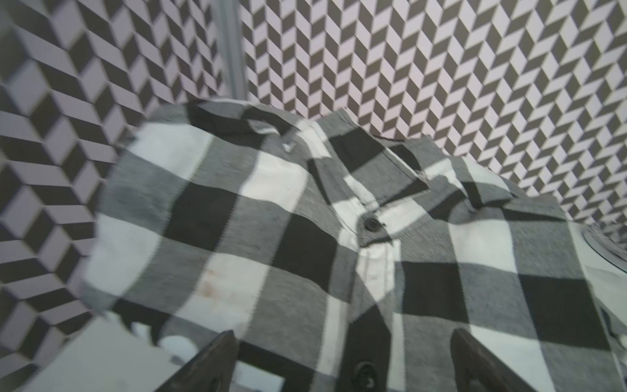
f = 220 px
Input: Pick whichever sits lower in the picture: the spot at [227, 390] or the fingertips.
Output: The spot at [227, 390].
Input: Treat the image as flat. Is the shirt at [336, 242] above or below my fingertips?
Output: Above.
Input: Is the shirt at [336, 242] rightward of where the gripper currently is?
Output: Yes.
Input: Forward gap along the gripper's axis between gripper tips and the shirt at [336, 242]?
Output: Around 5.8 cm.
